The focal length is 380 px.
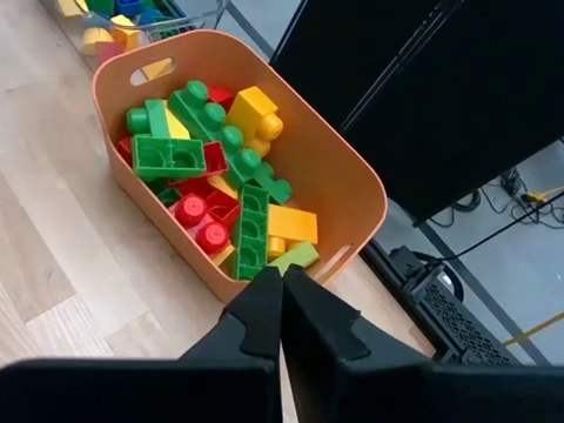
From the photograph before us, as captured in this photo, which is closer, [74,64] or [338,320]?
[338,320]

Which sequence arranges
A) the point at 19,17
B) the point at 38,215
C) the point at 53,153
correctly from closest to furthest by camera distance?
the point at 38,215 → the point at 53,153 → the point at 19,17

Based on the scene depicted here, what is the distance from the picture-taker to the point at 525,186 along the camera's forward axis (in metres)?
2.296

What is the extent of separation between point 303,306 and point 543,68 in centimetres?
139.5

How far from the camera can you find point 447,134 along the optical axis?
1.437 m

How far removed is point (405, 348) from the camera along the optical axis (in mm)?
64

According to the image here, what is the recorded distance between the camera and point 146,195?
1.128ft

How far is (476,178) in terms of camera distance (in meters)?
1.496

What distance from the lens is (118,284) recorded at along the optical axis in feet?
1.168

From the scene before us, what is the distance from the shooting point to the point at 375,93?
146.5 cm

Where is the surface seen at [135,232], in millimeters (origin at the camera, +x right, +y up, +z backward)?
(-155, -22, -388)

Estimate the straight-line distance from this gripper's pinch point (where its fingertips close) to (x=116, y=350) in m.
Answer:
0.287

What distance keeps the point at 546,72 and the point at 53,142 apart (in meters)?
1.323

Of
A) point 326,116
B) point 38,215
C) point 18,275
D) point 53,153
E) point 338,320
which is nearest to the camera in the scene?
point 338,320

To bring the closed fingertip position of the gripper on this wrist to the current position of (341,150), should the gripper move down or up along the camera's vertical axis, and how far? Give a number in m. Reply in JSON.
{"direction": "up", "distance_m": 0.082}

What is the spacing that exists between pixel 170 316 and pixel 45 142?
0.772ft

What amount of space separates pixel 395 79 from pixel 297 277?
144.2 centimetres

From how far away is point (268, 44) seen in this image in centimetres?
200.2

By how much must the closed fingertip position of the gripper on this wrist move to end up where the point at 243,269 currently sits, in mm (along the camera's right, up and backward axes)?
(-38, -39, -265)

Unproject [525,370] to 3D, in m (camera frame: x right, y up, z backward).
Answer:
(0.022, -0.015, -0.037)

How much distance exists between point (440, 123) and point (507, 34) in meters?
0.339

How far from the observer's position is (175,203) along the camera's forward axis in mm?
352

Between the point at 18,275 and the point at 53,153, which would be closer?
the point at 18,275

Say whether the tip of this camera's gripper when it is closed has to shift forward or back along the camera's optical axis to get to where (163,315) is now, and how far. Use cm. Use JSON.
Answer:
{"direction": "forward", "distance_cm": 25.2}

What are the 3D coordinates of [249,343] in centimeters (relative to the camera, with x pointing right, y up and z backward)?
(-0.5, -2.2, -6.1)

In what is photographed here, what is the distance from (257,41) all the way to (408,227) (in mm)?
1203

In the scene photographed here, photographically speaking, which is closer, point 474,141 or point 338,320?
point 338,320
